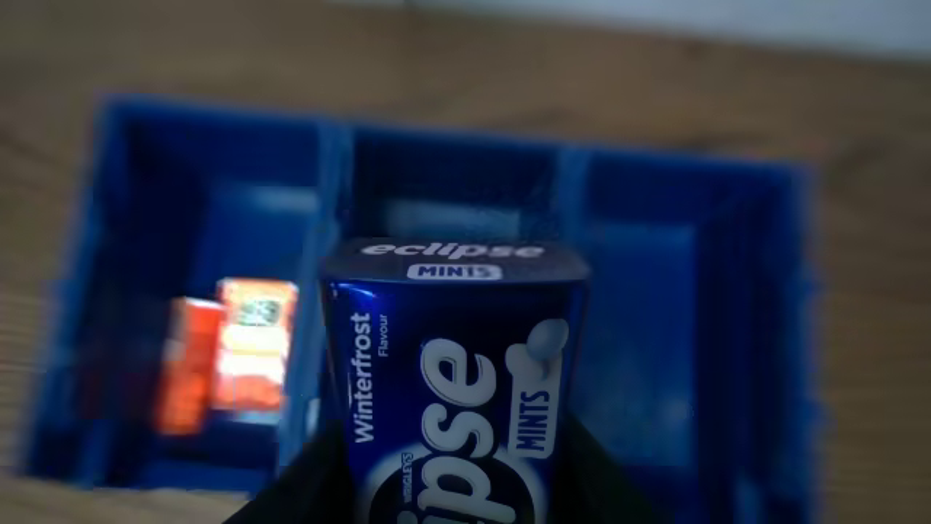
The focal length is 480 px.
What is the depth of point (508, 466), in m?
0.068
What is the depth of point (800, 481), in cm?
18.6
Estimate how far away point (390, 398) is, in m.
0.067
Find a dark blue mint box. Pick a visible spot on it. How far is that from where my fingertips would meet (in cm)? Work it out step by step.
Where the fingertips would meet: pixel (464, 413), depth ~ 9.9 cm
Dark blue mint box: pixel (454, 315), depth ~ 6.4 cm
Ahead = object depth - fingertip depth = 6.4 - 9.9 = -3.5 cm
Right of the fingertips ~ -0.1 cm
Down from the fingertips ~ -2.4 cm
Straight-line distance = sqrt(ahead**2 + right**2 + down**2) = sqrt((-3.5)**2 + (-0.1)**2 + (-2.4)**2) = 4.2 cm
